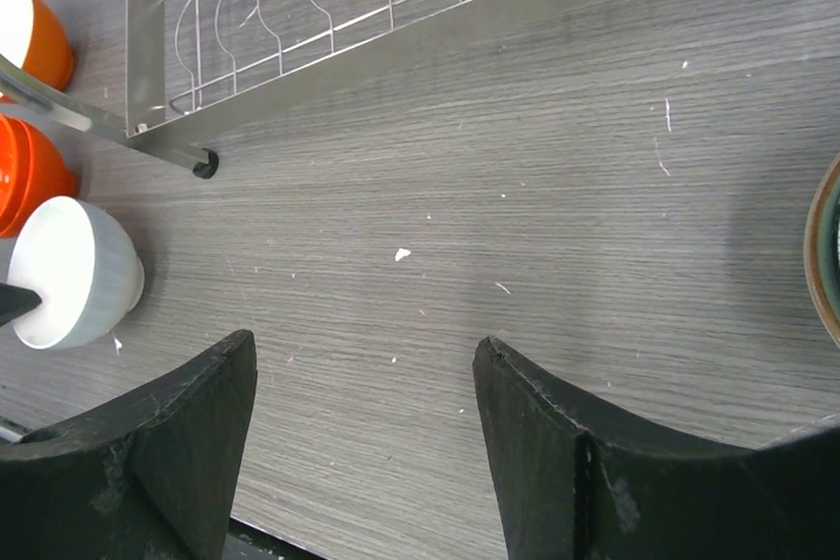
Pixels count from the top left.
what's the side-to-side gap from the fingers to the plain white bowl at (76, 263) left by 8.5 in
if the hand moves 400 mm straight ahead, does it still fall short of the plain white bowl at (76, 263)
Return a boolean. false
